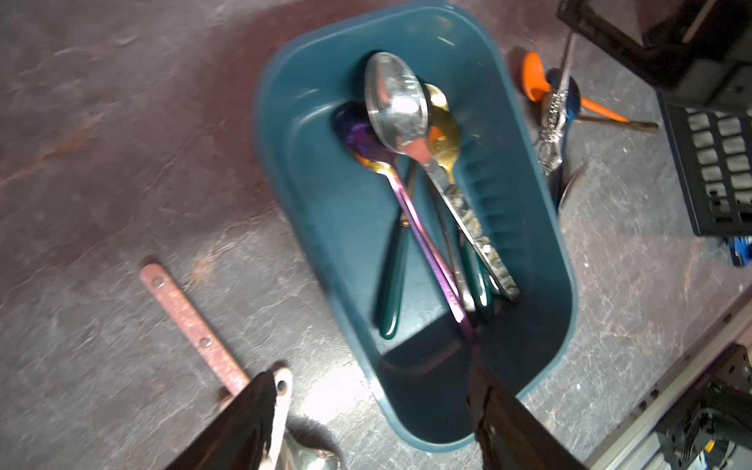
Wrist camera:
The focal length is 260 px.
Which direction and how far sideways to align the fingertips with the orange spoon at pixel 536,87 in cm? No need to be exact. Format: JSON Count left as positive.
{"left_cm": -16}
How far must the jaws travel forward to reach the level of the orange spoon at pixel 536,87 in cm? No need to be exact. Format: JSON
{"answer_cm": 22}
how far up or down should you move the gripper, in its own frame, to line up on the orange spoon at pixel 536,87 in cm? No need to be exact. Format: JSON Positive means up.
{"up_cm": 9}
